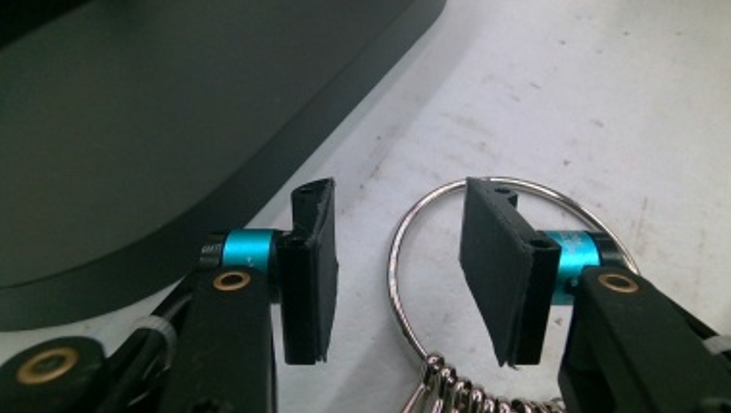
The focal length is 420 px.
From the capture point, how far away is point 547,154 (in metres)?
0.172

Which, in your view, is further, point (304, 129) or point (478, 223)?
point (304, 129)

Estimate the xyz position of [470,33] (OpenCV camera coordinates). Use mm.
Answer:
(52, -87, 208)

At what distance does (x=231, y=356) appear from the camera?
0.054 meters

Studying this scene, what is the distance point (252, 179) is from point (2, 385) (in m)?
0.083

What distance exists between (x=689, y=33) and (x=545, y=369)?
8.70 inches

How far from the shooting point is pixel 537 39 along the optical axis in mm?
213

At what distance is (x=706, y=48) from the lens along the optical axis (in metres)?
0.226

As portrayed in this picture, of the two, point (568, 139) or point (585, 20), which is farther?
point (585, 20)

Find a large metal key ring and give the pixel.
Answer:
(416, 267)

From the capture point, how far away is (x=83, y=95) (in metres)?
0.160

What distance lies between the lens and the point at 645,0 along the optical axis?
0.246m

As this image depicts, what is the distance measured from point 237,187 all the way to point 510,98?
12.9 cm

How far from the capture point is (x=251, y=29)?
19.1 cm

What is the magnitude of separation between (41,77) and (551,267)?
0.193 m

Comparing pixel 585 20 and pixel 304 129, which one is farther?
pixel 585 20

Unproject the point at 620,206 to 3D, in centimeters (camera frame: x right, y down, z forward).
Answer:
(9.9, 0.0, 16.2)

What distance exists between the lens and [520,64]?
20.0cm
